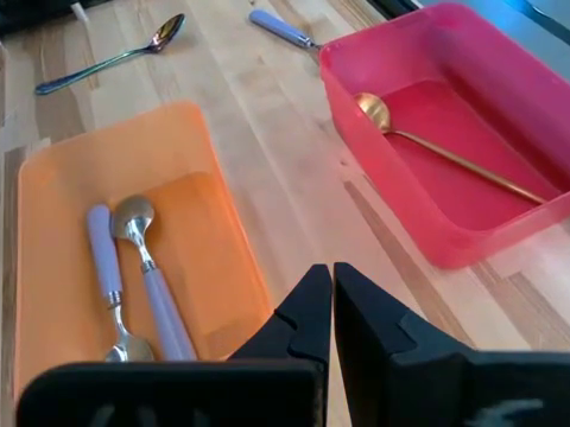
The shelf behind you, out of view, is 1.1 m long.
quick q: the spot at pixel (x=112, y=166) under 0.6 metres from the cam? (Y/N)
Y
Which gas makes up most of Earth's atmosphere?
Nitrogen makes up most of Earth's atmosphere.
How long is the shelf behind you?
The shelf behind me is 1.1 m long.
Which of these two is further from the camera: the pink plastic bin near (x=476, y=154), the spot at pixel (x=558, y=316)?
pink plastic bin near (x=476, y=154)
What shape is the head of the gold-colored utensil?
Its head is rounded, like the bowl of a spoon.
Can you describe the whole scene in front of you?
I see a wood-look tabletop with an orange bin on the left and a pink bin on the right. There are spoons in both bins, and more utensils lie on the table beyond them. My dark gripper fingers are visible at the bottom of the view.
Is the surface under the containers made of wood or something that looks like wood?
Yes, it looks like wood.
